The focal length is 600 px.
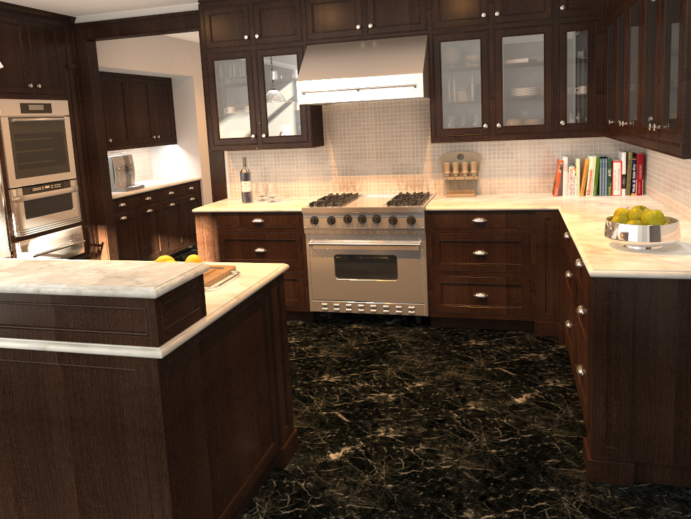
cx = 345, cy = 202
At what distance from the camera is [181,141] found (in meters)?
7.57

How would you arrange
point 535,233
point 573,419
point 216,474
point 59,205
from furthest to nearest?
point 59,205 → point 535,233 → point 573,419 → point 216,474

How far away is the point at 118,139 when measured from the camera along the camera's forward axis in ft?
21.2

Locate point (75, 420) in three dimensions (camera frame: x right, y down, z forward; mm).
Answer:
(-863, 696, 1908)

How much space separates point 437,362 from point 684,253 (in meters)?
1.69

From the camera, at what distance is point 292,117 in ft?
15.5

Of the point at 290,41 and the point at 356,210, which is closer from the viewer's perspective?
the point at 356,210

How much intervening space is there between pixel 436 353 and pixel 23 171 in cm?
358

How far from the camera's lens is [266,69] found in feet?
15.5

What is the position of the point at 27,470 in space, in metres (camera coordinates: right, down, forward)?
(-1.07, 0.89, 1.99)

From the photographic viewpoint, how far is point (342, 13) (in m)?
4.50

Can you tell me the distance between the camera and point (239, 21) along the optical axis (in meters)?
4.73

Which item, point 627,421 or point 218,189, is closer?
point 627,421

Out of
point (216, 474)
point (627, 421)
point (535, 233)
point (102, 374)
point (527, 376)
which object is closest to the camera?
point (102, 374)

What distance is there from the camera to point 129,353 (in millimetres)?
1779

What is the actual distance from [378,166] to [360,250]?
0.84 meters

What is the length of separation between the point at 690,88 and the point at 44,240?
4.83 m

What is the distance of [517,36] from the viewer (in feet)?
13.8

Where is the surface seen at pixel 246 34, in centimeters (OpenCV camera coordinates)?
(-78, -134, 472)

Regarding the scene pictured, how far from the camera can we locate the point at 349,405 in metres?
3.26

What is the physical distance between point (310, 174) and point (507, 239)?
1781mm

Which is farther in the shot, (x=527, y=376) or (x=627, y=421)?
(x=527, y=376)

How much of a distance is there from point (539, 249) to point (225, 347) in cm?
256
